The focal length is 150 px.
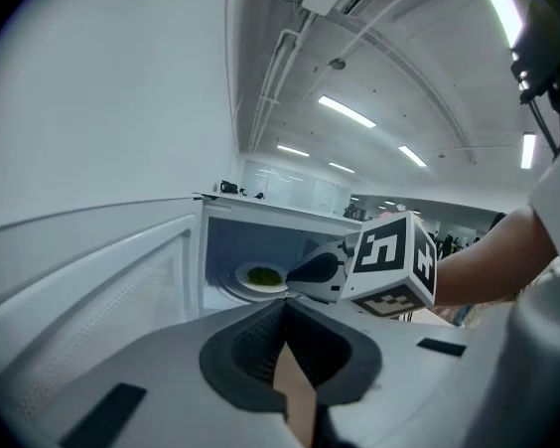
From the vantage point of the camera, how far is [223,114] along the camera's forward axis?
1.489 meters

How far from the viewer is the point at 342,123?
3.468m

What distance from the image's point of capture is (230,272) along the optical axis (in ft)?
1.260

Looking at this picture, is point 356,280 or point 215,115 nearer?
point 356,280

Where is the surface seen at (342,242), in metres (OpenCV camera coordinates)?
(0.091, 0.028, 0.209)

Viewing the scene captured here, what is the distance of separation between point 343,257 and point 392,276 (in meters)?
0.101

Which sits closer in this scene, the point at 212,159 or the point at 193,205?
the point at 193,205

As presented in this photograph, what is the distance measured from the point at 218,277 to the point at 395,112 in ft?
14.017

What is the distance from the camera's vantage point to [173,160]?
65.7 centimetres

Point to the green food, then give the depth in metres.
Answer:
[264,274], 0.397 metres

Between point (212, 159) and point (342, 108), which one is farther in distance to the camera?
point (342, 108)

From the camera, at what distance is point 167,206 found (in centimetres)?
11.1

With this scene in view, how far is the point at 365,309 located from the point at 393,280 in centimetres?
4.3

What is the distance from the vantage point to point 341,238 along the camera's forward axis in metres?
0.327

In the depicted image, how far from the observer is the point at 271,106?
2.406m

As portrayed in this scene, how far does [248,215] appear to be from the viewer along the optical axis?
0.239 meters

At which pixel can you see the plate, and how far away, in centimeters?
(243,280), 35.0 centimeters

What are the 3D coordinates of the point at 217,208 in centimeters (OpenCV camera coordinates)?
(-9.6, -2.5, 22.2)

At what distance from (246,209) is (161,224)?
140 millimetres
